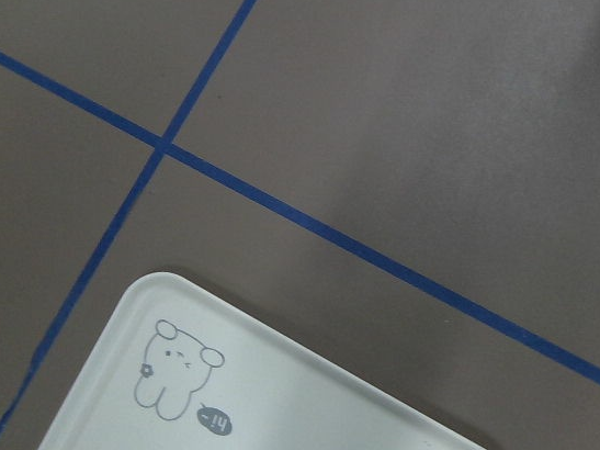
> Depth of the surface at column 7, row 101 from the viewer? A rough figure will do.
It's roughly 45 cm from the lens.
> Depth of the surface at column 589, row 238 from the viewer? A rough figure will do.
It's roughly 36 cm from the lens.
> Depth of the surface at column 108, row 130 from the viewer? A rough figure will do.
It's roughly 43 cm from the lens.
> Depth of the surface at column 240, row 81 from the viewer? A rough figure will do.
It's roughly 42 cm from the lens.
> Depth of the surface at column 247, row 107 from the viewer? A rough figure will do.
It's roughly 41 cm from the lens.
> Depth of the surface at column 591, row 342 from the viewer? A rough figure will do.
It's roughly 34 cm from the lens.
